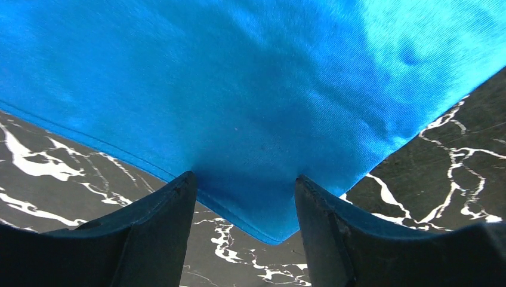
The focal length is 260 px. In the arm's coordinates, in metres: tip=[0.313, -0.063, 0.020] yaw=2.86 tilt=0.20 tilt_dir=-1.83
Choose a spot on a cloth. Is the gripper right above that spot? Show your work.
Cloth: pixel (250, 92)
Going straight down, the gripper lands at: (244, 176)
Offset right in the image: about 0.003 m
Offset up in the image: about 0.052 m
Image right, in the arm's axes = (cos(yaw), sin(yaw)) = (cos(2.86), sin(2.86)) = (-0.961, 0.278)
Image up, in the arm's axes = (-sin(yaw), cos(yaw)) = (-0.278, -0.961)
Move = offset right * image right + offset up * image up = 0.003 * (-0.961, 0.278) + 0.052 * (-0.278, -0.961) = (-0.017, -0.049) m
Goal = tip + move = (0.313, -0.063) + (-0.017, -0.049) = (0.296, -0.112) m
Distance to move = sqrt((-0.017)^2 + (-0.049)^2) = 0.052 m
Lined up (within 0.02 m)? 0.052 >= 0.02, so no
